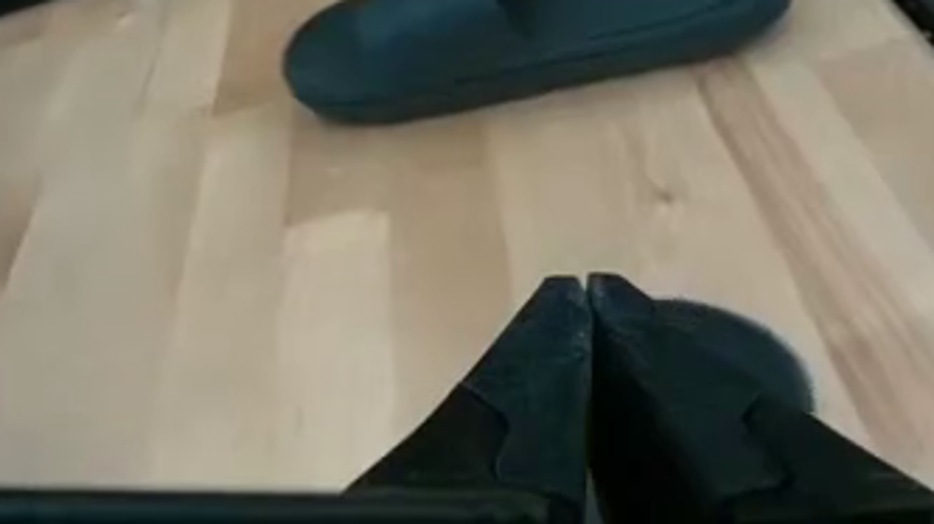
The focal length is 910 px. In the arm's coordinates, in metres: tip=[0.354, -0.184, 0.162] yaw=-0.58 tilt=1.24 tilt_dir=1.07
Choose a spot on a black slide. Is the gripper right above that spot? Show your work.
Black slide: at (503, 15)
Spot straight below the gripper: below the image
Offset right in the image: about -0.038 m
Offset up in the image: about 0.272 m
Image right, in the arm's axes = (cos(yaw), sin(yaw)) = (cos(-0.58), sin(-0.58)) = (0.836, -0.548)
Image up, in the arm's axes = (-sin(yaw), cos(yaw)) = (0.548, 0.836)
Move = offset right * image right + offset up * image up = -0.038 * (0.836, -0.548) + 0.272 * (0.548, 0.836) = (0.117, 0.248) m
Target = tip + move = (0.354, -0.184) + (0.117, 0.248) = (0.471, 0.064) m
Distance to move = sqrt(0.117^2 + 0.248^2) = 0.274 m
Lined up (within 0.02 m)? 0.274 >= 0.02, so no
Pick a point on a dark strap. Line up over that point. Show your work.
Dark strap: at (433, 15)
Spot straight below the gripper: below the image
Offset right in the image: about -0.067 m
Offset up in the image: about 0.273 m
Image right, in the arm's axes = (cos(yaw), sin(yaw)) = (cos(-0.58), sin(-0.58)) = (0.836, -0.548)
Image up, in the arm's axes = (-sin(yaw), cos(yaw)) = (0.548, 0.836)
Move = offset right * image right + offset up * image up = -0.067 * (0.836, -0.548) + 0.273 * (0.548, 0.836) = (0.094, 0.265) m
Target = tip + move = (0.354, -0.184) + (0.094, 0.265) = (0.448, 0.081) m
Distance to move = sqrt(0.094^2 + 0.265^2) = 0.281 m
Lined up before the move (within 0.02 m)? 0.281 >= 0.02, so no
